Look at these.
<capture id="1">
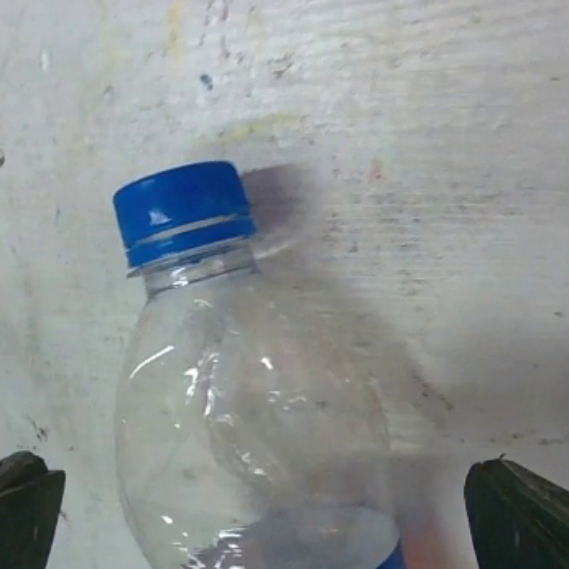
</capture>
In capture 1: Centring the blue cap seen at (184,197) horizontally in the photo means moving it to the right.
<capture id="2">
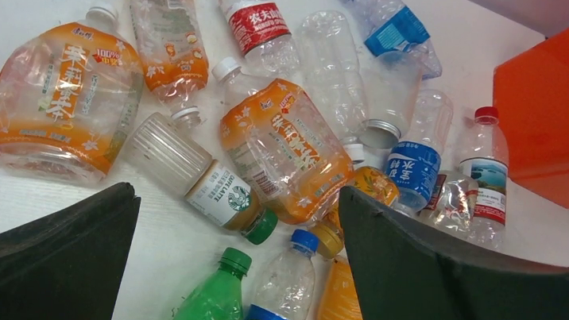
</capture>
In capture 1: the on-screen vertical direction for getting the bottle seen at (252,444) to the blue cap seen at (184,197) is up
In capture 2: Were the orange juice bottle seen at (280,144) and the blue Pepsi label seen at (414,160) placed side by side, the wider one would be the orange juice bottle.
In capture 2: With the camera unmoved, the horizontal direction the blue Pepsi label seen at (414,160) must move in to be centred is left.
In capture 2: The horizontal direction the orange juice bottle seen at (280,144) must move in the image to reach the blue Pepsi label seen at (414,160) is right.
